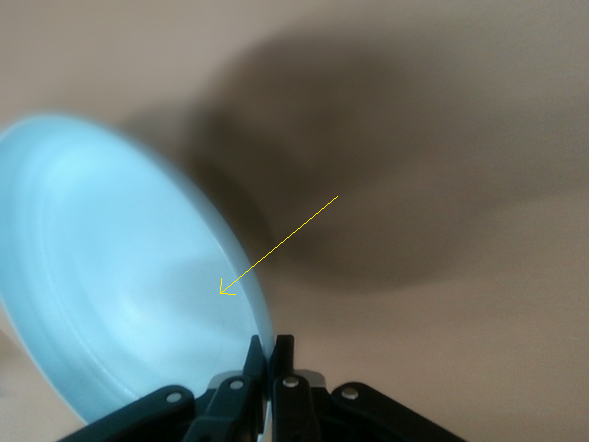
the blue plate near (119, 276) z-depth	9.1 in
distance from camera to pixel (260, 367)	5.2 in
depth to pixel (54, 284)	9.4 in
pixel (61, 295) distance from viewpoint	9.5 in
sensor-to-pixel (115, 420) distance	3.8 in
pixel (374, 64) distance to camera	7.6 in
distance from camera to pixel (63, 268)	9.3 in
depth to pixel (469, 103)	7.3 in
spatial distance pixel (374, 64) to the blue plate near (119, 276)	8.0 in
